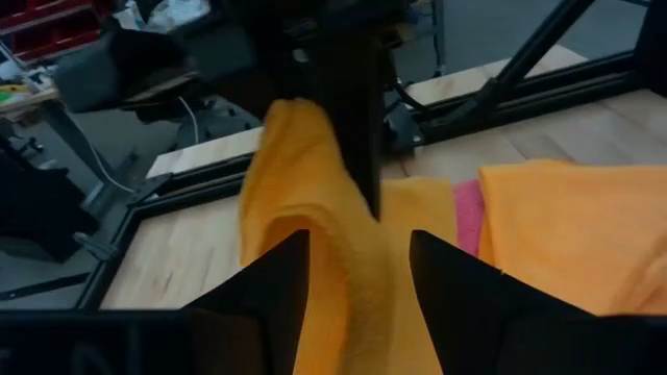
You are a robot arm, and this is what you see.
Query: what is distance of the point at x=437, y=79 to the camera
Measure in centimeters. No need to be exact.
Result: The distance between the lens and the point at x=437, y=79 is 60cm.
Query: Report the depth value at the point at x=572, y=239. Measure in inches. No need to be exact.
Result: The depth of the point at x=572, y=239 is 11in.
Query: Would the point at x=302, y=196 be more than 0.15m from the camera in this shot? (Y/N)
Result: N
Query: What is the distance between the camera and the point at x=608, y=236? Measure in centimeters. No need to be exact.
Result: In camera coordinates, the point at x=608, y=236 has a depth of 27cm.
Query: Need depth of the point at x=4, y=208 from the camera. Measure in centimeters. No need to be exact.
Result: The estimated depth of the point at x=4, y=208 from the camera is 164cm.
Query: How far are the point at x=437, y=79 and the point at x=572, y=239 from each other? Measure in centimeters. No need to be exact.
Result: The estimated distance from the point at x=572, y=239 to the point at x=437, y=79 is 40cm.
